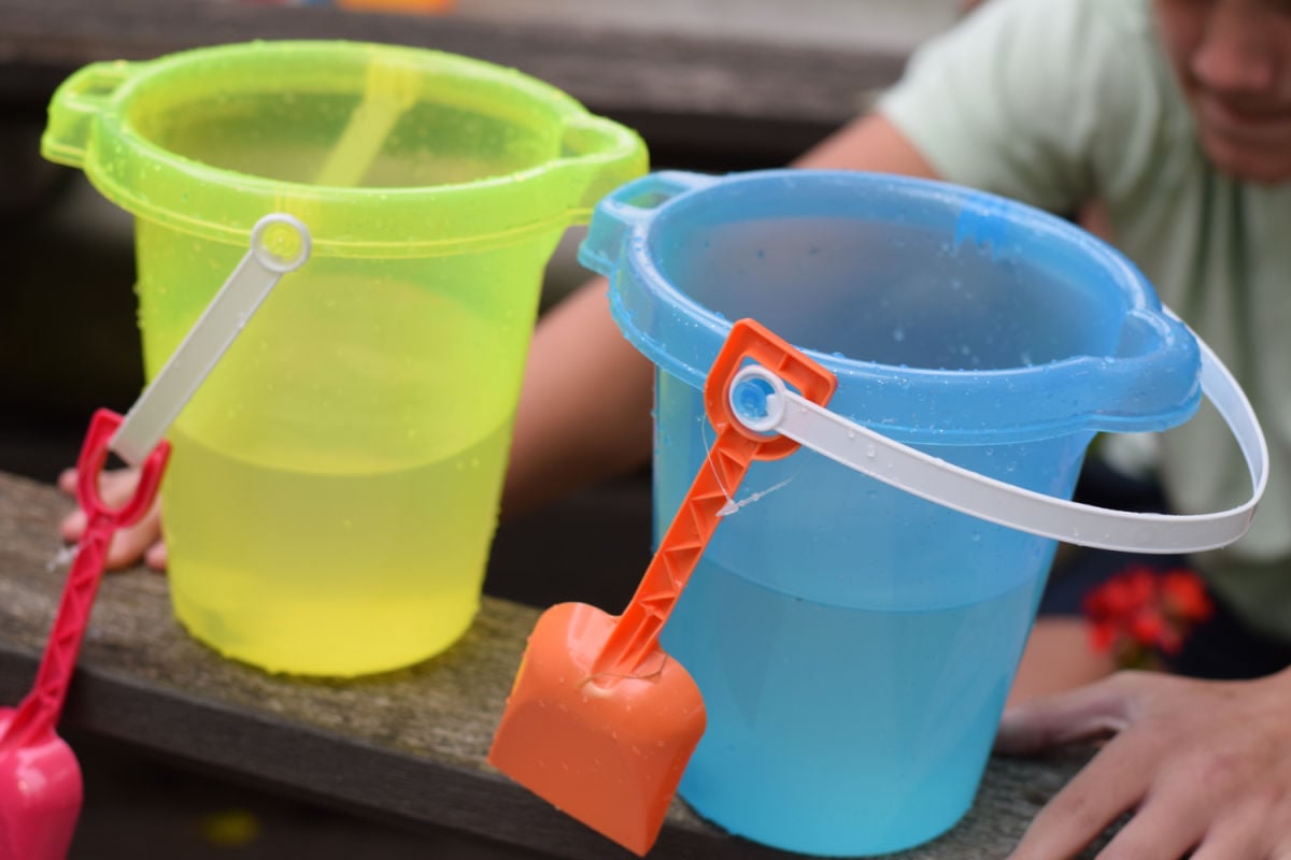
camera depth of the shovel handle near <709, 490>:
688 mm
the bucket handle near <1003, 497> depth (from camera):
661 mm
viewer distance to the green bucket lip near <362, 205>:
739 mm
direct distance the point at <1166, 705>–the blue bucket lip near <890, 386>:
226 mm
